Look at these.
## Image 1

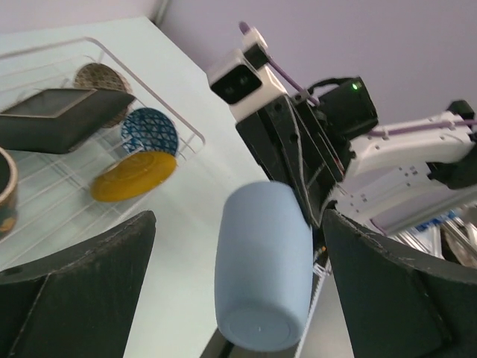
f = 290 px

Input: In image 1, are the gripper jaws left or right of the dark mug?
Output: right
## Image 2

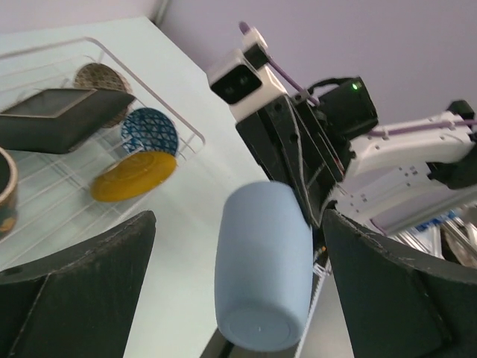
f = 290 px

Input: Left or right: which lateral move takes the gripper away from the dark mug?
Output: right
